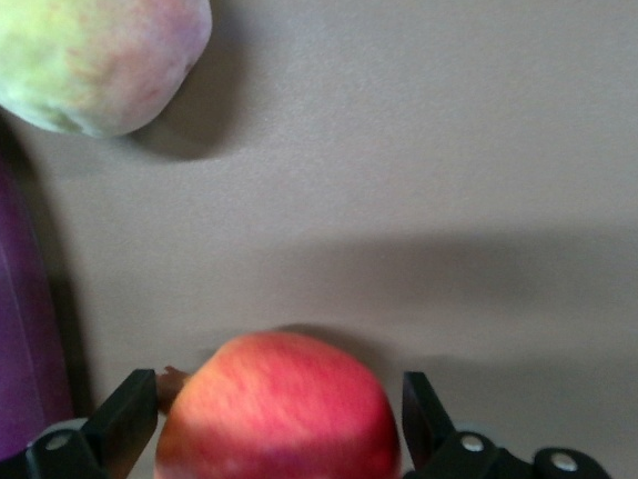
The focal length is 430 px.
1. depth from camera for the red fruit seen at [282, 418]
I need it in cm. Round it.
12 centimeters.
